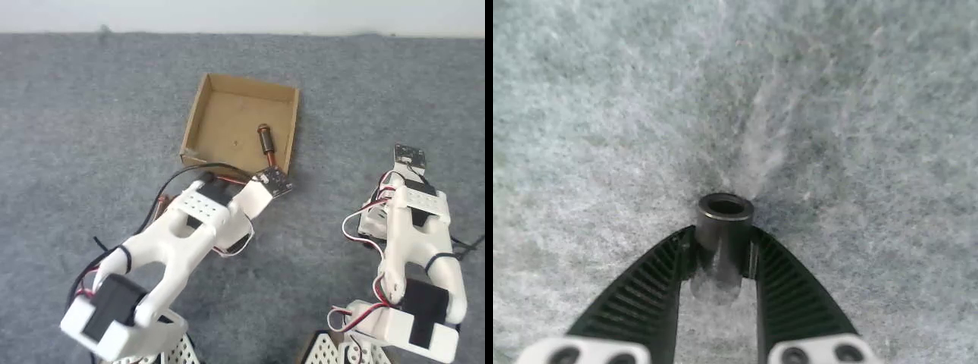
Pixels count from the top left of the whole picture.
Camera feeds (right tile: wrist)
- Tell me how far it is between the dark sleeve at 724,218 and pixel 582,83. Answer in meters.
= 0.062
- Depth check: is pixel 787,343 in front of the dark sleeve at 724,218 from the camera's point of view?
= Yes.
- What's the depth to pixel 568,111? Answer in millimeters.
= 113
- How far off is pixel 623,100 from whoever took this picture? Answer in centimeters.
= 11.0
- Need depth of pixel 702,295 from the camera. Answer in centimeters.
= 12.0
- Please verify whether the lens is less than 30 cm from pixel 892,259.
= Yes.
